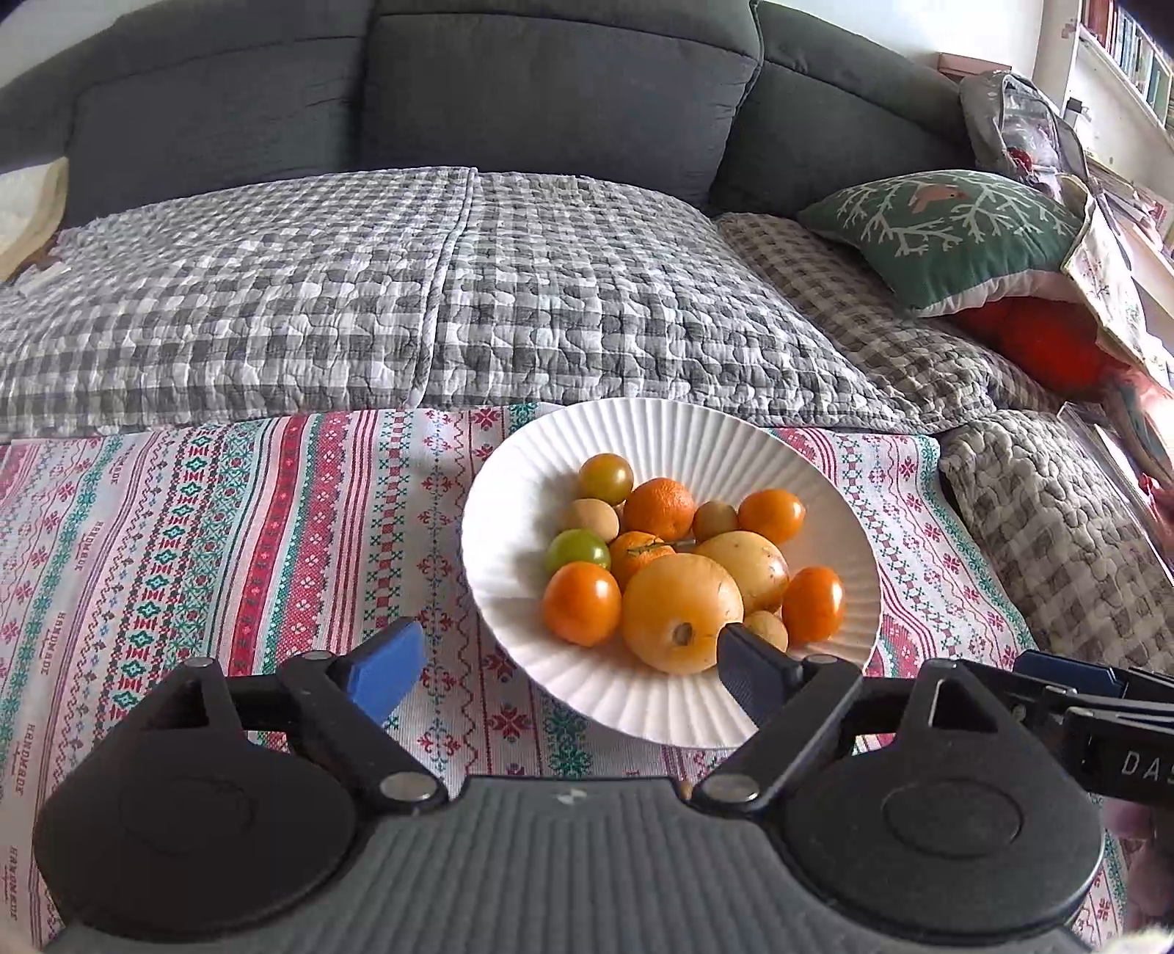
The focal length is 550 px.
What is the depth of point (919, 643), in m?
0.255
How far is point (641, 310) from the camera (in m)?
0.382
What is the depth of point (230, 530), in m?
0.261
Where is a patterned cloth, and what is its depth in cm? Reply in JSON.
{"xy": [220, 529], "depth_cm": 26.1}
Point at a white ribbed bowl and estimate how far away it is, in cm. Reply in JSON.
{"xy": [704, 440], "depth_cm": 32.1}
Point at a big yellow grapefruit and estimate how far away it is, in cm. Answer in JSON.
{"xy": [678, 612], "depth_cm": 20.8}
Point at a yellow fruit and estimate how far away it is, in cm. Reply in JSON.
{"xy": [749, 561], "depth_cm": 24.0}
